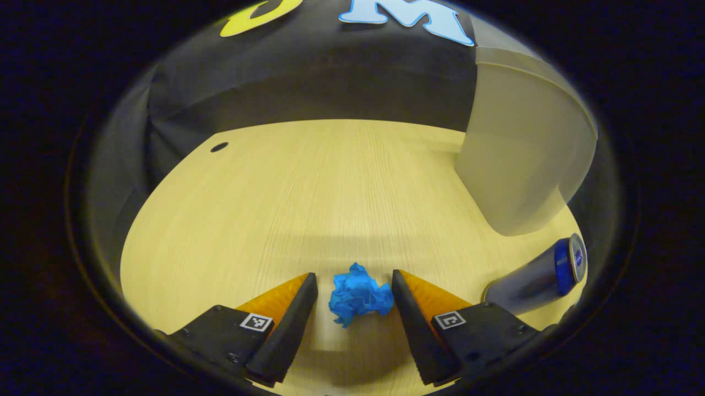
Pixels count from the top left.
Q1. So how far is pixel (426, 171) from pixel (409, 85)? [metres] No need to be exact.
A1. 0.36 metres.

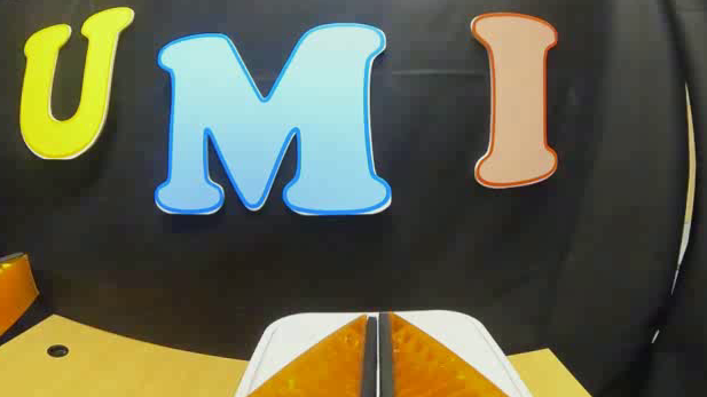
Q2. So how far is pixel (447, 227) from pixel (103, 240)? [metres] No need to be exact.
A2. 0.59 metres.

